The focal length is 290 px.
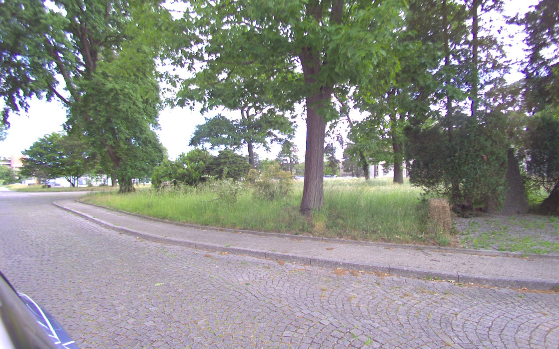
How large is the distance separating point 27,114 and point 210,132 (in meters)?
19.6

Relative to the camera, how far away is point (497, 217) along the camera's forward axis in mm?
9304

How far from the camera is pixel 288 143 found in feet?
109

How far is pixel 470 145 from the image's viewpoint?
9019 mm

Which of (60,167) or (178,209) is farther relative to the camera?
(60,167)

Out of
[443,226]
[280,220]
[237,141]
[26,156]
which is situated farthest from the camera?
[26,156]

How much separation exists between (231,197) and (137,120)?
52.2ft

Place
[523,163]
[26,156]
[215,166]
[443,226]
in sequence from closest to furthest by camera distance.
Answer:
[443,226]
[523,163]
[215,166]
[26,156]

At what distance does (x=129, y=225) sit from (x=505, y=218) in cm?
1225

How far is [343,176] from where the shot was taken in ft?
29.9

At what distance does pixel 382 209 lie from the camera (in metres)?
8.89

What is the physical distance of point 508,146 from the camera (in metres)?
9.10

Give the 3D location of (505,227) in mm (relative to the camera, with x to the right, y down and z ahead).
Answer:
(5937, 1346, 7484)

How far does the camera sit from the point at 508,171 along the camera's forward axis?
899 centimetres

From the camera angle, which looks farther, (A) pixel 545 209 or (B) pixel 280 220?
(A) pixel 545 209

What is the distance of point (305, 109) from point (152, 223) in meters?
6.57

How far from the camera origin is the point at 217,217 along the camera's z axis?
927 centimetres

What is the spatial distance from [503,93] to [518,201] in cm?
371

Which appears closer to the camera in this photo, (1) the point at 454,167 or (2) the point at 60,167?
(1) the point at 454,167

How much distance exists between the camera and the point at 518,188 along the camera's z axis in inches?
405

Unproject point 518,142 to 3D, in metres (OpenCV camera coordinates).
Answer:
(8.83, -1.09, 10.54)

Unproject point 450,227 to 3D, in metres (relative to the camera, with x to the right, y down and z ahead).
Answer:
(3.93, 1.17, 6.49)

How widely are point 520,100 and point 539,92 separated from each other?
54cm
